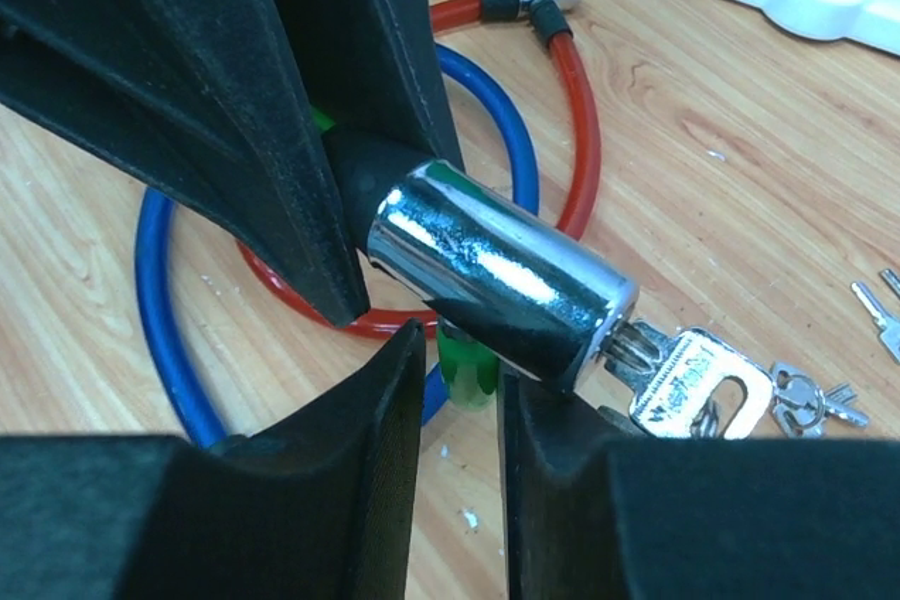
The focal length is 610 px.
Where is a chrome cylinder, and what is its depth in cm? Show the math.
Location: (494, 268)
Endpoints: (387, 195), (603, 343)
Size in pixels = √((603 - 387)² + (343 - 195)²) = 262 px
Physical size ≈ 4.0 cm
Distance = focal length × physical size / size in pixels = 610 × 4.0 / 262 = 9.3 cm
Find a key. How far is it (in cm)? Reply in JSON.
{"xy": [674, 367], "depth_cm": 9.1}
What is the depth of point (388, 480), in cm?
9.3
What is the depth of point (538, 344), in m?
0.089
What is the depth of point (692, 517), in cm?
3.1
